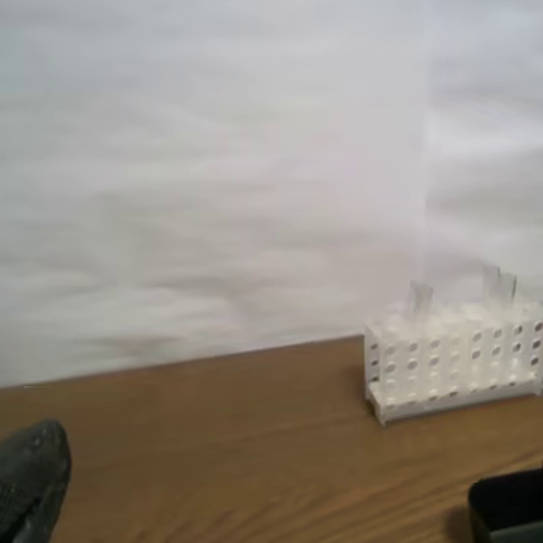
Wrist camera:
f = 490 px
Left of the end effector or right of it, where's the rack at (457, 359)?
=> right
What forward distance along the approach axis separates the fingertips from the rack at (457, 359) (centimeters)? Round it.
=> ~32cm
